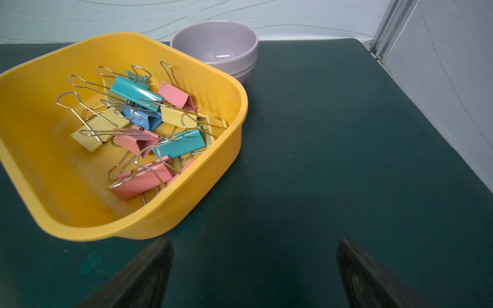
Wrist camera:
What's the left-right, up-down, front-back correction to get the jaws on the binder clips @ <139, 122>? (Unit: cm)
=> Left by 13.9 centimeters, up by 2.2 centimeters and forward by 14.4 centimeters
